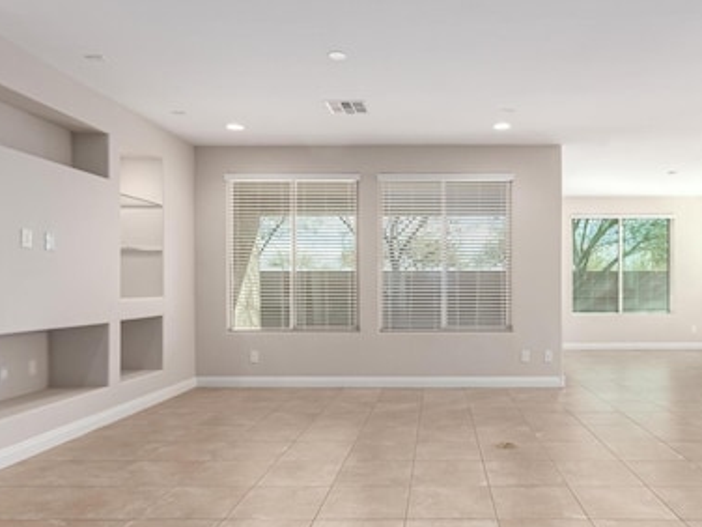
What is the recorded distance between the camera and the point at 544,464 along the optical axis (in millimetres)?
3620

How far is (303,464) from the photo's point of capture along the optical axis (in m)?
3.87

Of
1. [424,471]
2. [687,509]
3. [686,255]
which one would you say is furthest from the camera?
[686,255]

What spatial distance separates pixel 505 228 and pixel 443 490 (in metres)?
3.90

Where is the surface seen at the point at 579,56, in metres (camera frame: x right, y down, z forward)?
(1.65, -1.48, 3.87)

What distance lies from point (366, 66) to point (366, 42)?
16.8 inches

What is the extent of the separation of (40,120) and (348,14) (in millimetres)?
3014

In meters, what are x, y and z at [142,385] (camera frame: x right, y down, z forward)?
(-2.04, 1.24, 5.90)

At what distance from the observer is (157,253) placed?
6329 mm

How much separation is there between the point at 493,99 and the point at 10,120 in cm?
389

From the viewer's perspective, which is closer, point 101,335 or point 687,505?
point 687,505

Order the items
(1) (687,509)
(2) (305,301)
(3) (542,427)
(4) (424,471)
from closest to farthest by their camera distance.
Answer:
(1) (687,509)
(4) (424,471)
(3) (542,427)
(2) (305,301)

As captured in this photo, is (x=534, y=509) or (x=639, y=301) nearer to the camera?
(x=534, y=509)

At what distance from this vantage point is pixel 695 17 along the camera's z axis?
320 cm

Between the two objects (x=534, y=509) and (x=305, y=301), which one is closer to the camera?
(x=534, y=509)

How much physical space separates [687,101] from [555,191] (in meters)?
1.88

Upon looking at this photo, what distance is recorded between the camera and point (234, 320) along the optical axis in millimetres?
6966

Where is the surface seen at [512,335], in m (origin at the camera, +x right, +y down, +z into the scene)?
(1.93, 0.86, 6.36)

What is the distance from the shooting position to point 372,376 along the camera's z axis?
6.61 m

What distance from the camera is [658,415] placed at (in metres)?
4.85

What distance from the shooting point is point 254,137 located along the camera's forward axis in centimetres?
656

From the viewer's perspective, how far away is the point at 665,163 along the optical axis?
7117mm

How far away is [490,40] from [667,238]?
8020mm
